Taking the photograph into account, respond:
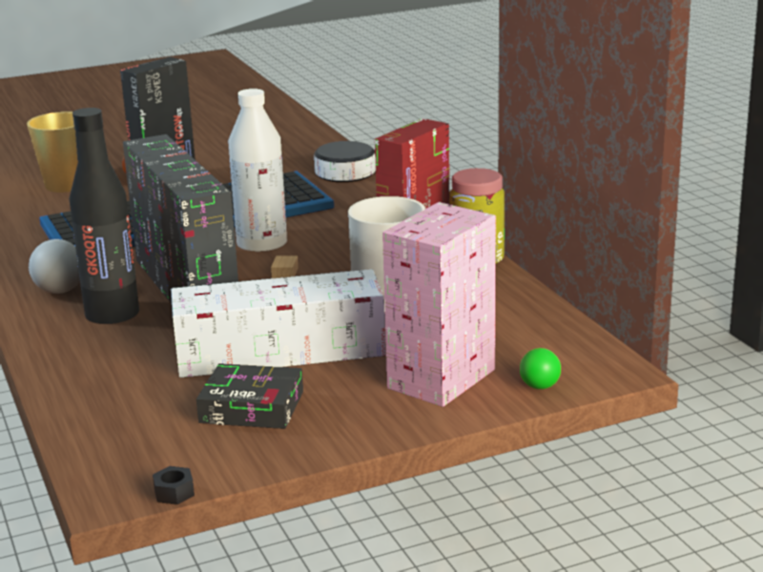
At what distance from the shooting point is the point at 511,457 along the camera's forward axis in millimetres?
2694

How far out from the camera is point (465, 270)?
1244mm

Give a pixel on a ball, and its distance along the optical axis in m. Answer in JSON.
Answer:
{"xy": [540, 368], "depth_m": 1.270}

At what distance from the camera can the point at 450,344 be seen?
1.25 meters

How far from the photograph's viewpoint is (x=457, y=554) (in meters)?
2.40

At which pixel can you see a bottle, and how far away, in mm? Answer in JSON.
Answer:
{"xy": [101, 227], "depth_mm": 1410}

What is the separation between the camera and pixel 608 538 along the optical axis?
7.978 feet

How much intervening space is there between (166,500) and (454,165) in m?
3.26

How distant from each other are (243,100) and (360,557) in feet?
3.60

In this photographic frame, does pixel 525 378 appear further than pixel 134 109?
No

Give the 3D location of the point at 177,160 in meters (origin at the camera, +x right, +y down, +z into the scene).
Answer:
(-0.226, -0.139, 1.481)

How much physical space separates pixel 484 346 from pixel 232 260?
0.965 ft

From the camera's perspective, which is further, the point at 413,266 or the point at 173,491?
the point at 413,266

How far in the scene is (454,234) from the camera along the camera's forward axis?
1223 millimetres

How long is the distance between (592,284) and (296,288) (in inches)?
71.09

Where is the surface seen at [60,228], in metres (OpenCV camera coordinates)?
(-0.402, -0.072, 1.675)

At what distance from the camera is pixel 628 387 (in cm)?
129.2

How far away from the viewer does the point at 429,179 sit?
154.0 centimetres

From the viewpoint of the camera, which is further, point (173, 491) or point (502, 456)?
point (502, 456)
